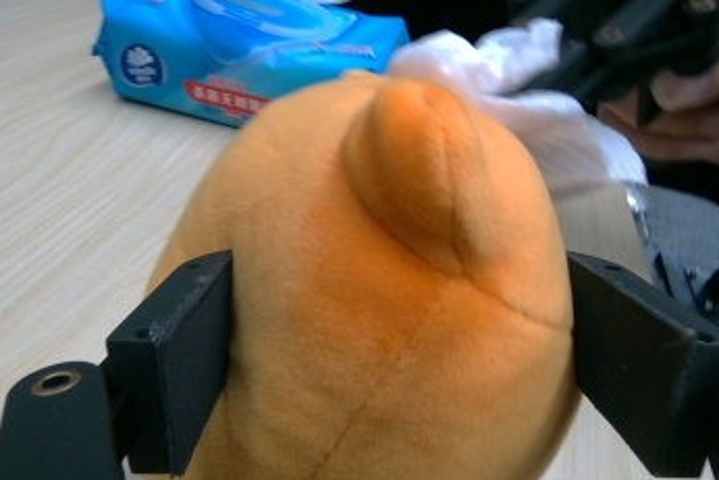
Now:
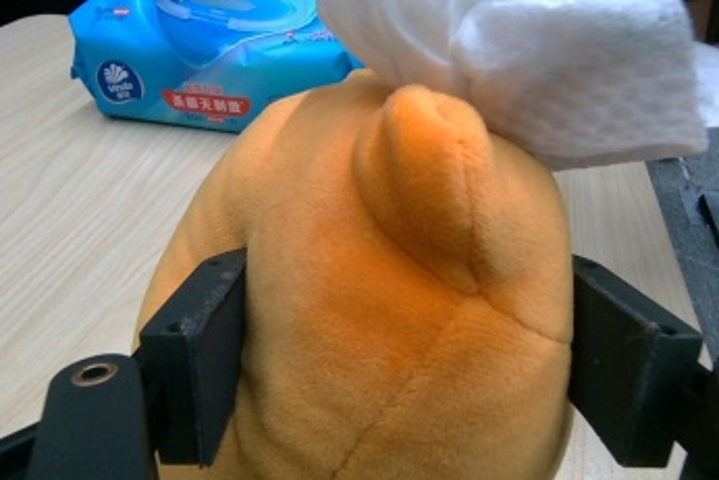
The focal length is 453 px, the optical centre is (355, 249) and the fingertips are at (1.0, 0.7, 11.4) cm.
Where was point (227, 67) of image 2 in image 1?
[255, 67]
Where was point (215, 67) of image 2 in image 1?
[242, 65]
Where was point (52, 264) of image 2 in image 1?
[60, 234]
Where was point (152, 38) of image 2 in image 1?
[183, 28]
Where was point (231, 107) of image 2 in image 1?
[251, 104]
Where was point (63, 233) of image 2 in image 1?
[72, 205]
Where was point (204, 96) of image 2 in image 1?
[226, 91]
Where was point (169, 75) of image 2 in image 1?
[194, 66]
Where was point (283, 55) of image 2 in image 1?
[311, 62]
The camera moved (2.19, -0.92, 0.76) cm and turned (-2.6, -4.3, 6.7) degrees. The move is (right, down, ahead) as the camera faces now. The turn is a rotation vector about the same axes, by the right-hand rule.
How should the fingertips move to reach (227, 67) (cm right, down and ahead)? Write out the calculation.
Same point in image 1: (255, 67)
Lens distortion: small
Without the rotation = (255, 67) rotated by (2.6, 4.3, -6.7) degrees = (267, 57)
Shift in x = 267 - 227 = 40 px
Pixels from centre = 267 - 355 = -88 px
Depth = (focal length * move right - pixels from centre * move ahead) / shift = (453 * 2.19 - (-88) * 0.76) / 40 = (992.07 - (-66.88)) / 40 = 1058.95 / 40 = 26.5 cm
Right of the camera = (x - centre x) * depth / focal length = (227 - 355) * 26.5 / 453 = -7.5 cm
Down from the camera = (y - centre y) * depth / focal length = (67 - 249) * 26.5 / 453 = -10.6 cm
From the fingertips = (right, down, depth) - fingertips = (-7.5, -10.6, 26.5) - (1.0, 0.7, 11.4) = (-8.5, -11.3, 15.1) cm
Would the fingertips close on that exact spot? no
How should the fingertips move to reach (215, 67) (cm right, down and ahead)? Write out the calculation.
Same point in image 1: (242, 65)
Lens distortion: small
Without the rotation = (242, 65) rotated by (2.6, 4.3, -6.7) degrees = (254, 57)
Shift in x = 254 - 215 = 39 px
Pixels from centre = 254 - 355 = -101 px
Depth = (focal length * move right - pixels from centre * move ahead) / shift = (453 * 2.19 - (-101) * 0.76) / 39 = (992.07 - (-76.76)) / 39 = 1068.83 / 39 = 27.4 cm
Right of the camera ~ -8.6 cm
Down from the camera ~ -11.1 cm
From the fingertips = (right, down, depth) - fingertips = (-8.6, -11.1, 27.4) - (1.0, 0.7, 11.4) = (-9.6, -11.8, 16.0) cm
Would the fingertips close on that exact spot? no
